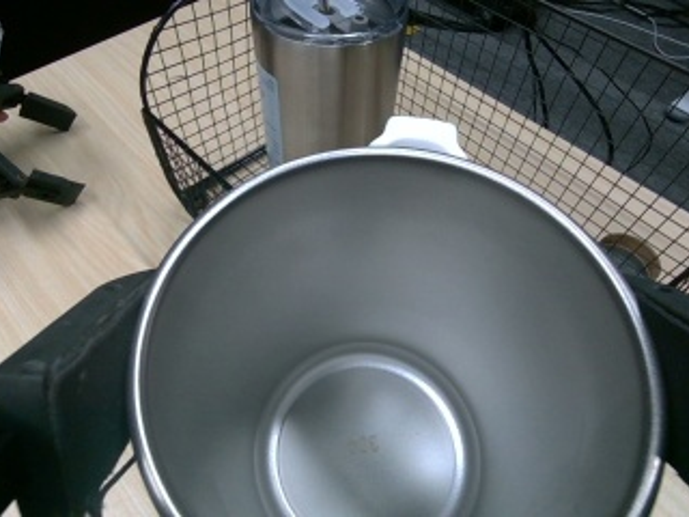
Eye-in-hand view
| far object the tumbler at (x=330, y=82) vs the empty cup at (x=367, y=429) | tumbler |
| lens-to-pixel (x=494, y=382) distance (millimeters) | 97 |
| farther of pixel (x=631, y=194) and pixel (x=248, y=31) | pixel (x=248, y=31) |
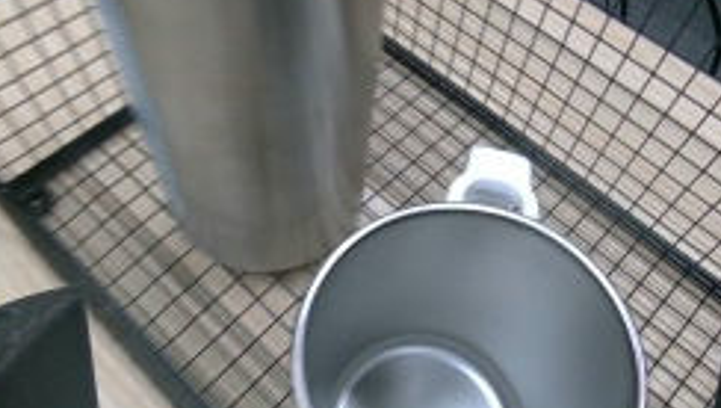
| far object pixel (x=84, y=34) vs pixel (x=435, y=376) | pixel (x=84, y=34) |
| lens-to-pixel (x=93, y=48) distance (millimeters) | 352 |
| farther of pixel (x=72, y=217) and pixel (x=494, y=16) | pixel (x=494, y=16) |
